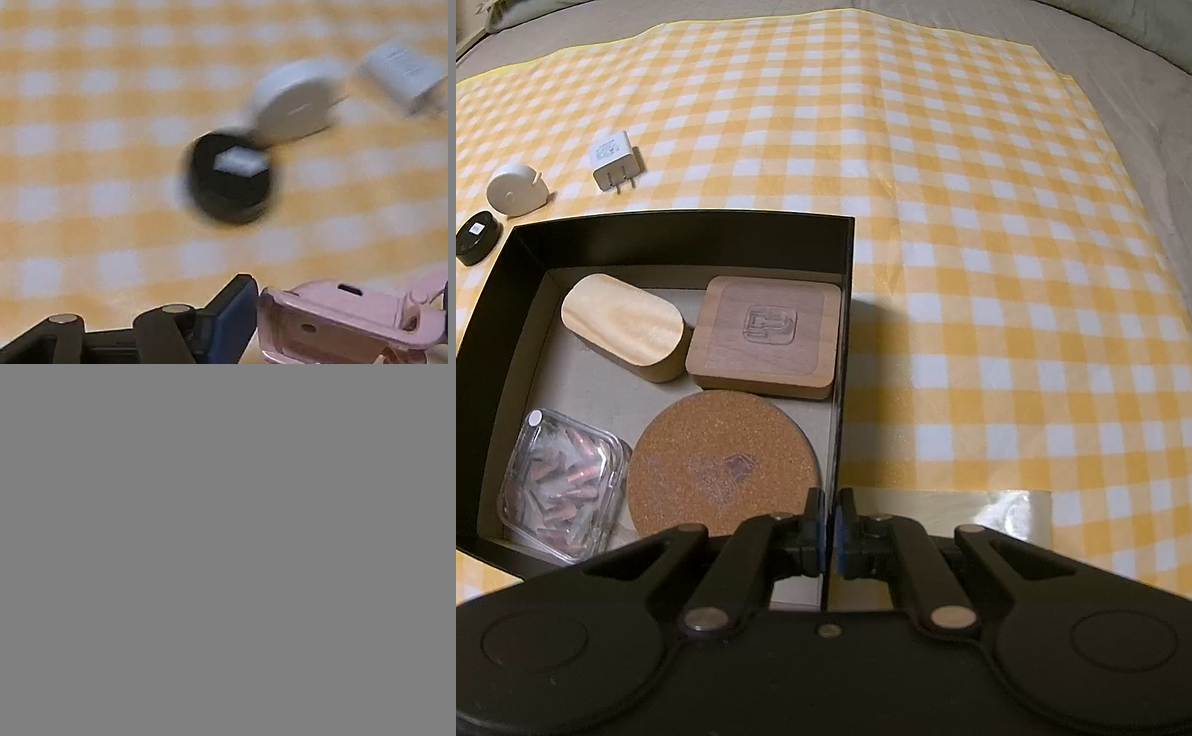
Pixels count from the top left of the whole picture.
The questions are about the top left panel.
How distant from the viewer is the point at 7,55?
298 mm

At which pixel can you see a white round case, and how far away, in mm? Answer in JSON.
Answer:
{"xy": [295, 100], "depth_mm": 273}

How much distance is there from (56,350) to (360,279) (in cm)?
19.2

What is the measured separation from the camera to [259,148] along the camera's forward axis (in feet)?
0.894

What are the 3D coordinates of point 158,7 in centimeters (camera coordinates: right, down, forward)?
(-5.1, -12.0, 34.8)

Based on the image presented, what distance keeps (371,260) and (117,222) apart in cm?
13.2

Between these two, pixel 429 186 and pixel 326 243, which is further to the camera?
pixel 429 186

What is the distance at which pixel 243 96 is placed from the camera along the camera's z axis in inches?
12.39

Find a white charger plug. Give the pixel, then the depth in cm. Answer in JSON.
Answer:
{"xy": [404, 75], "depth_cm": 31.4}

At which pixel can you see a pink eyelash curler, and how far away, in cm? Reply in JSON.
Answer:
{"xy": [332, 317], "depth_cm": 13.9}

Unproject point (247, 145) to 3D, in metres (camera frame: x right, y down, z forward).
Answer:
(0.012, -0.019, 0.273)

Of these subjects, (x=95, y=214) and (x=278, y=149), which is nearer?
(x=95, y=214)

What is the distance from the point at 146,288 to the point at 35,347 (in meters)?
0.144

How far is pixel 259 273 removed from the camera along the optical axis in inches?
9.84

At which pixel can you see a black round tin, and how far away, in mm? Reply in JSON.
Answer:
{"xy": [232, 186], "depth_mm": 258}

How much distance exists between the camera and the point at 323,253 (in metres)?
0.260

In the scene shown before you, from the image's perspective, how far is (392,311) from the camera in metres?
0.139

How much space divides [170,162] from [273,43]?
0.124 meters

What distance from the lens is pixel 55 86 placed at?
29.3 centimetres

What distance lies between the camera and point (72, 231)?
246 millimetres

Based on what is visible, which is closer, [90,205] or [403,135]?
[90,205]
